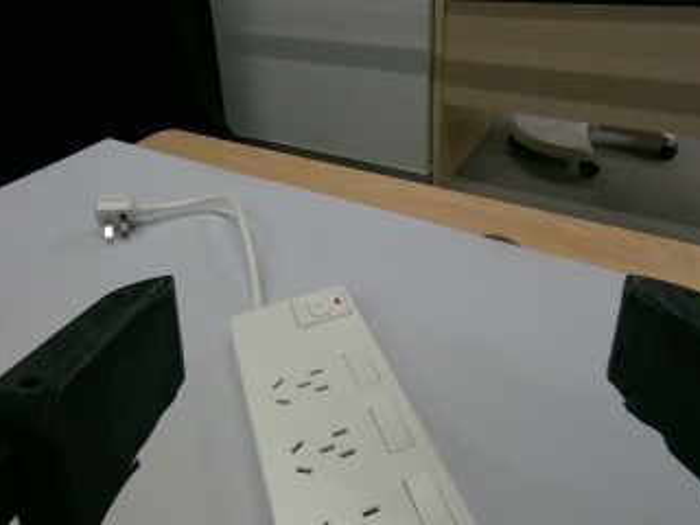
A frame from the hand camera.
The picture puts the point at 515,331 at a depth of 0.3 m.
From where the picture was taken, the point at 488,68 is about 1.3 m away.
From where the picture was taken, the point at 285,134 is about 1.8 m away.
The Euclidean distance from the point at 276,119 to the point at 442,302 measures 1.6 m.
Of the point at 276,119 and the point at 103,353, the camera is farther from the point at 276,119.
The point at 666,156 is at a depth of 1.7 m.
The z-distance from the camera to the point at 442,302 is 0.4 m.
